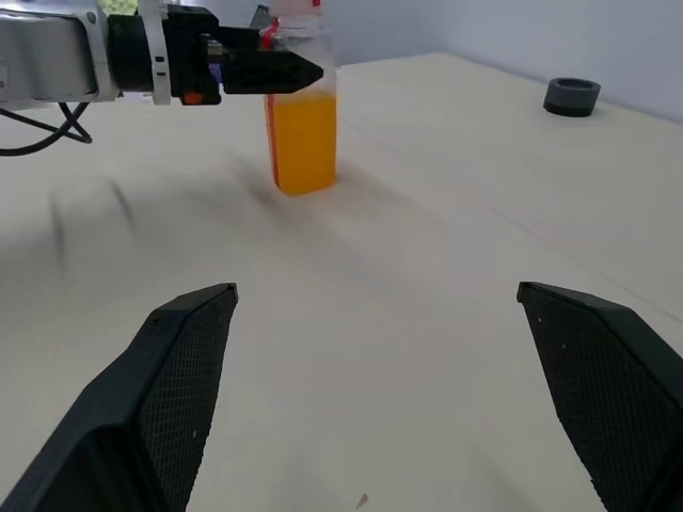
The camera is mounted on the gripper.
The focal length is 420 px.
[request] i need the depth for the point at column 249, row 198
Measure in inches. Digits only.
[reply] 15.5
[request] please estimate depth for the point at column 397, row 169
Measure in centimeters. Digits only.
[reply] 44.5
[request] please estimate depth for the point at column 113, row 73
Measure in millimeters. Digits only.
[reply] 276
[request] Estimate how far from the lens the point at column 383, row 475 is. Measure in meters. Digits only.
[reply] 0.194
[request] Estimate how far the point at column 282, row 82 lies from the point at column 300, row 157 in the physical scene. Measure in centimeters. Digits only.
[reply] 7.9
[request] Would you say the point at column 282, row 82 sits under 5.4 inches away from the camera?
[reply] No
